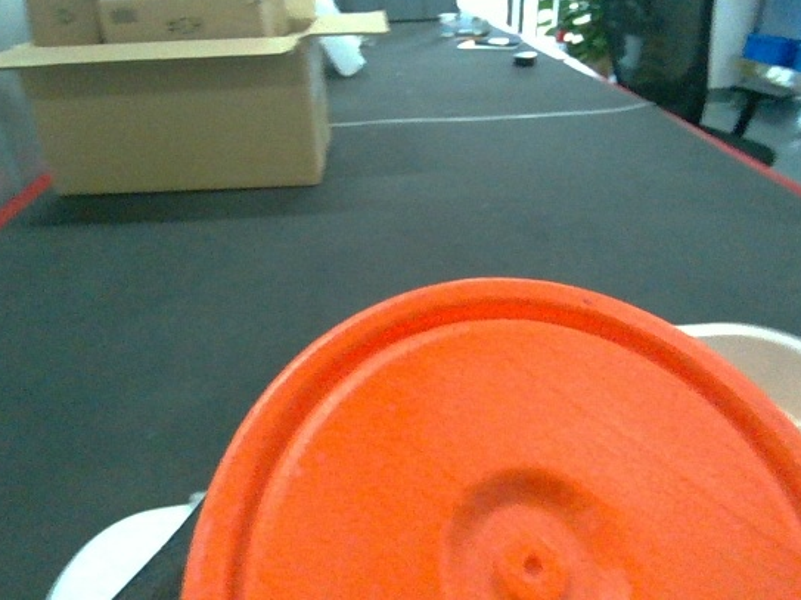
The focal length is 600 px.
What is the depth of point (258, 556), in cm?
6.9
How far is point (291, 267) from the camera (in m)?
0.789
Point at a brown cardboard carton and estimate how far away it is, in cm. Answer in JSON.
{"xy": [61, 11], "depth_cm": 92.7}
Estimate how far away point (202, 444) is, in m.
0.519
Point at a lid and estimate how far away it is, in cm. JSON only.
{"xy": [415, 488], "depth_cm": 7.5}
